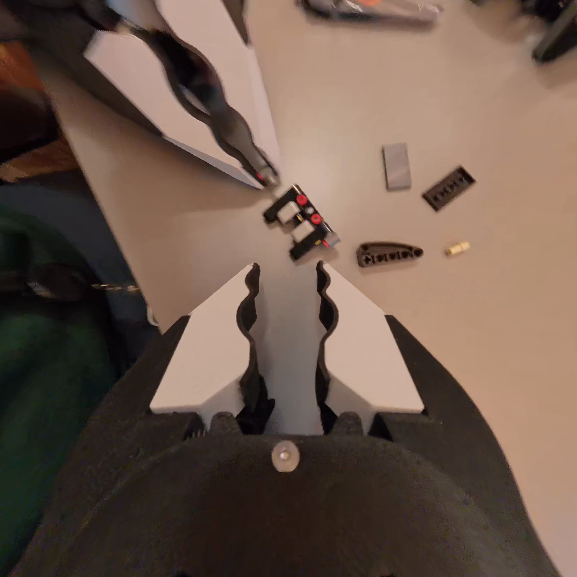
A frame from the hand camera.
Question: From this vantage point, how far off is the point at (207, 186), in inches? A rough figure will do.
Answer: The camera is 7 inches from the point at (207, 186).

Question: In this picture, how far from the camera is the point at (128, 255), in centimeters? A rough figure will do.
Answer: Close to 18 centimeters.

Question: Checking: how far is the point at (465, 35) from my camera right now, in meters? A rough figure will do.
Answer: 0.18 meters.

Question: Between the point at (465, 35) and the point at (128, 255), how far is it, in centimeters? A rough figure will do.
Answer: Estimated: 29 centimeters.

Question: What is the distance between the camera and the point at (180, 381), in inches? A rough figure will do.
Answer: Maybe 3 inches.

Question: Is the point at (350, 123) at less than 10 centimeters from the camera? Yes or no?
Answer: No

